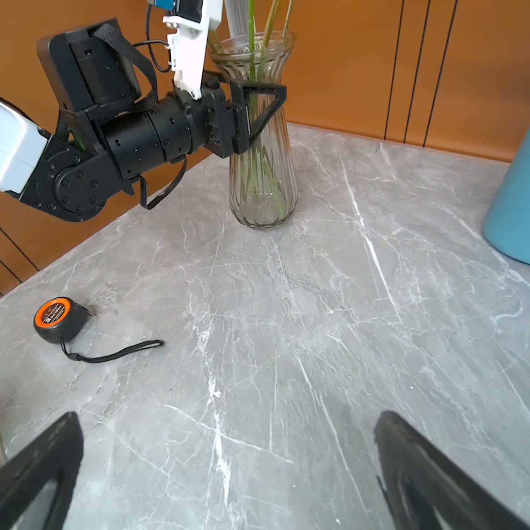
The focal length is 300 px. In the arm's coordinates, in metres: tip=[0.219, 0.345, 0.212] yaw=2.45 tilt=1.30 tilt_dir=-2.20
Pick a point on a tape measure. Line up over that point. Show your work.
Tape measure: at (60, 315)
Going straight down, the gripper lands at: (287, 526)
Error right in the image ~ -0.263 m
Error up in the image ~ 0.204 m
Image right, in the arm's axes = (cos(yaw), sin(yaw)) = (cos(2.45), sin(2.45)) = (-0.770, 0.638)
Image up, in the arm's axes = (-sin(yaw), cos(yaw)) = (-0.638, -0.770)
Move = error right * image right + error up * image up = -0.263 * (-0.770, 0.638) + 0.204 * (-0.638, -0.770) = (0.072, -0.325) m
Target = tip + move = (0.219, 0.345) + (0.072, -0.325) = (0.291, 0.020) m
Distance to move = sqrt(0.072**2 + (-0.325)**2) = 0.333 m
Lined up before the move (within 0.02 m)? 0.333 >= 0.02, so no
